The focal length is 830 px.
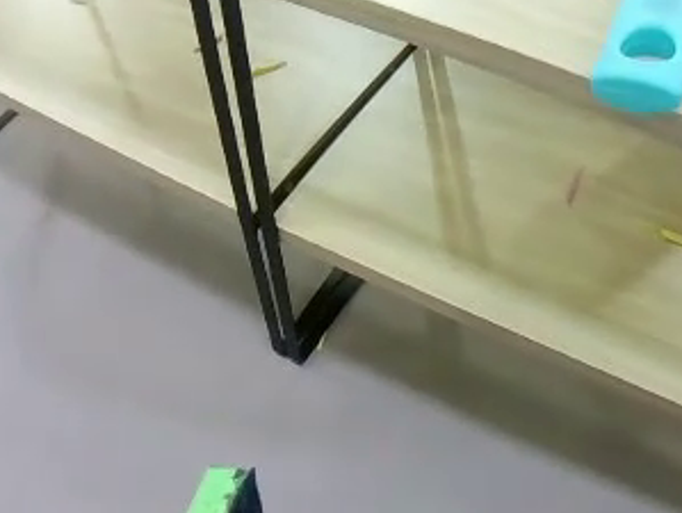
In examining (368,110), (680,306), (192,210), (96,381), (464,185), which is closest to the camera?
(680,306)

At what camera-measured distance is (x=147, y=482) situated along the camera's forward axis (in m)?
0.563

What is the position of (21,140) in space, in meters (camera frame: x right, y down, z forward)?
(-0.318, -0.113, 0.772)

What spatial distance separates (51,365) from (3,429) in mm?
64

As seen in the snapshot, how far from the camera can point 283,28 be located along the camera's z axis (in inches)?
23.66

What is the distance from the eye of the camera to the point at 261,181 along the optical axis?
0.451 metres

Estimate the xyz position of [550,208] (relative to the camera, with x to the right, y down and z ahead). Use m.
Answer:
(0.124, -0.029, 0.478)

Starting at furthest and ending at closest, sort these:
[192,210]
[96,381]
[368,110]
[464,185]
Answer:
[192,210] > [96,381] > [368,110] > [464,185]

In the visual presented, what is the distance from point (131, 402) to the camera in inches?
23.64

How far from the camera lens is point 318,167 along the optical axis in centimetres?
50.9

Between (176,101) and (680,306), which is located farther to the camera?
(176,101)

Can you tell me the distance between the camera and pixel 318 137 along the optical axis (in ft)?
1.726

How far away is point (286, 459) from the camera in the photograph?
1.855 feet

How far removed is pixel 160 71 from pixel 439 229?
0.801 ft

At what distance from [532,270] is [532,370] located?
6.42 inches

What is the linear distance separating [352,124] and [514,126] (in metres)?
0.105

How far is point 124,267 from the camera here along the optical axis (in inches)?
26.45

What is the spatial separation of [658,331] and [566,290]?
56 millimetres

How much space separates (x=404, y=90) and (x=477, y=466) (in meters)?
0.262

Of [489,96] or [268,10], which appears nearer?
[489,96]

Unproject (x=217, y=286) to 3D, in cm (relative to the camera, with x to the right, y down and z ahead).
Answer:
(-9.9, 2.3, 65.5)

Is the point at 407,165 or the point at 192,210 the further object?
the point at 192,210

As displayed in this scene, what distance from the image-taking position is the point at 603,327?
0.427 meters
